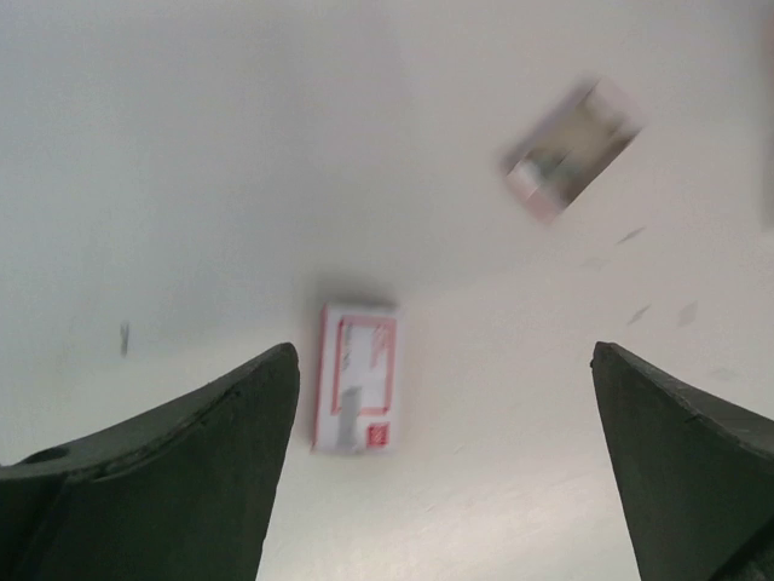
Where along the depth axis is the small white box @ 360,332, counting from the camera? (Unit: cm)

24.2 cm

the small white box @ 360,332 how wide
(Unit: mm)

37 mm

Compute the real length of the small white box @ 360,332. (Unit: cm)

6.7 cm

